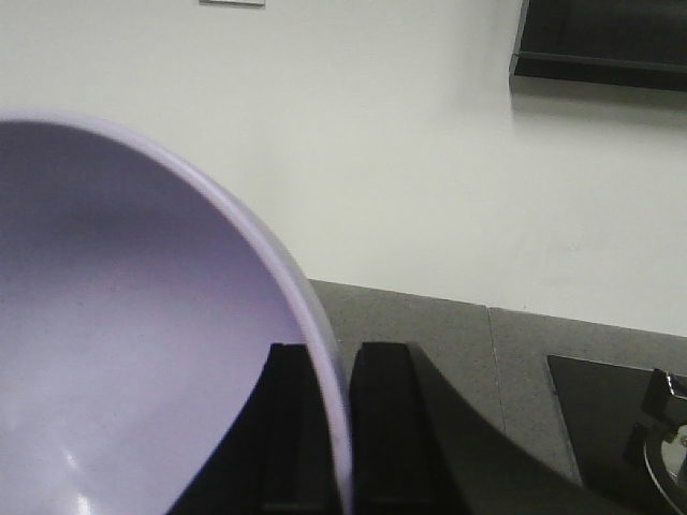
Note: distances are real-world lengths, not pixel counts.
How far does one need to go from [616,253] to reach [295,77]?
17.86 inches

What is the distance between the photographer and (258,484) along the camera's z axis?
0.072 meters

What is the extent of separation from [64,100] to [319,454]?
30.84 inches

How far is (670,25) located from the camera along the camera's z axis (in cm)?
51.7

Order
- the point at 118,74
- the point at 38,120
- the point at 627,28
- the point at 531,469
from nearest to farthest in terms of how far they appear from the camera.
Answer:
the point at 531,469 < the point at 38,120 < the point at 627,28 < the point at 118,74

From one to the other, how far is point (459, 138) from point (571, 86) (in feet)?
0.439

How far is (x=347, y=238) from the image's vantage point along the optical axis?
727mm

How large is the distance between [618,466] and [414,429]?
0.473 meters

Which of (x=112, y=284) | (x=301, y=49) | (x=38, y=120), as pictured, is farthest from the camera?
(x=301, y=49)

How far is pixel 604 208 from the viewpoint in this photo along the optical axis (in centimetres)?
64.8

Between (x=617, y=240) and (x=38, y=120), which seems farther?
(x=617, y=240)

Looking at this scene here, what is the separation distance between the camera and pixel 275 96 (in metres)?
0.675

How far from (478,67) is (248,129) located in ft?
0.970

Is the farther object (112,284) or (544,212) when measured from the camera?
(544,212)

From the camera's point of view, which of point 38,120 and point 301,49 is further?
point 301,49

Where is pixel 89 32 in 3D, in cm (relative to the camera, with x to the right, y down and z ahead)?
(-32.4, -27.0, 69.1)

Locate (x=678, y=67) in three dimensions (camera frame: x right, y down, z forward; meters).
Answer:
(0.327, -0.170, 0.520)

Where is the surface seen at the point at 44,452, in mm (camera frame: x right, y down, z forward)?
(-87, 61, 157)

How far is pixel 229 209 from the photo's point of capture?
96 millimetres

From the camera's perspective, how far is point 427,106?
2.114ft

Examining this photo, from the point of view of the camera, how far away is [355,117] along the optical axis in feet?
2.182

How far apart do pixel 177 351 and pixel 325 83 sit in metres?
0.552

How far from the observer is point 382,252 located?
2.376 ft
